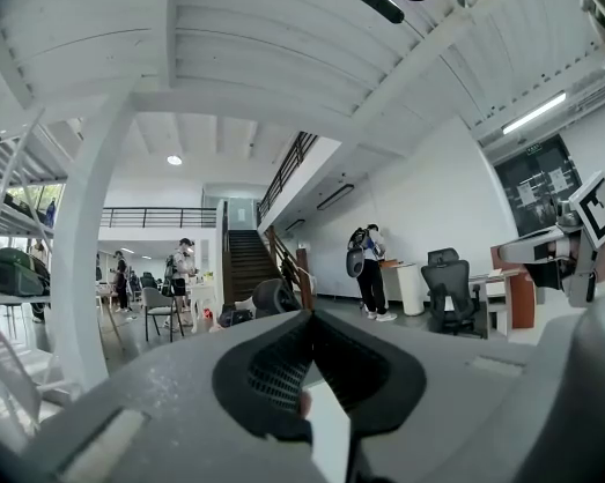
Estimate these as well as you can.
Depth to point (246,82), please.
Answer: 4.0 feet
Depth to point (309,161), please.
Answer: 8.9 feet
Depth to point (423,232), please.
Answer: 7.6 feet
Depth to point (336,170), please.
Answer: 9.9 feet
